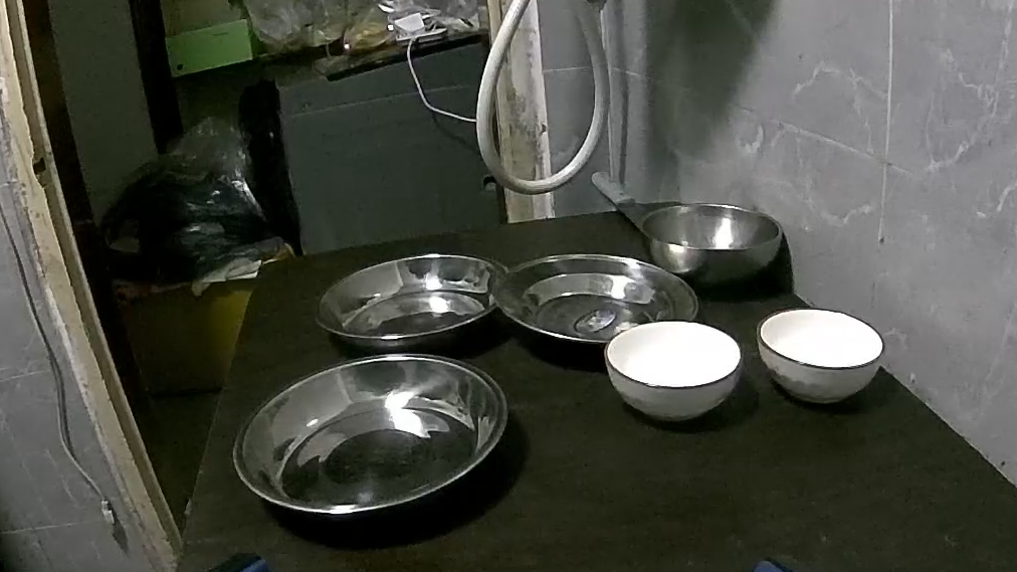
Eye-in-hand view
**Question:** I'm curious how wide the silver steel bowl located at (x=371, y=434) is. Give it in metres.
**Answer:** Approximately 0.164 metres.

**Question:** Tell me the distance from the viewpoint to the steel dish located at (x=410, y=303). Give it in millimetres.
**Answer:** Approximately 642 millimetres.

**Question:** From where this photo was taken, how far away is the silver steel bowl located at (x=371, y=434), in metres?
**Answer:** Approximately 0.472 metres.

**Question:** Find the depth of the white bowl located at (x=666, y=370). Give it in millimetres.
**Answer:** Approximately 483 millimetres.

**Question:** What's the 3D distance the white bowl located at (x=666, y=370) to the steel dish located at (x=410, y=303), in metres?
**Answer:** Approximately 0.254 metres.

